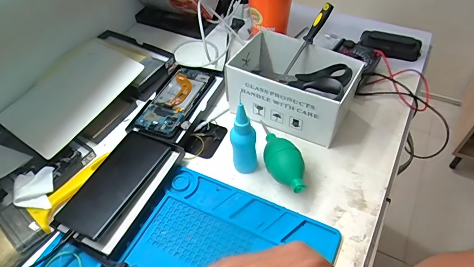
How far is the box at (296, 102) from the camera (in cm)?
51.2
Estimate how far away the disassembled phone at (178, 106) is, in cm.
56.1
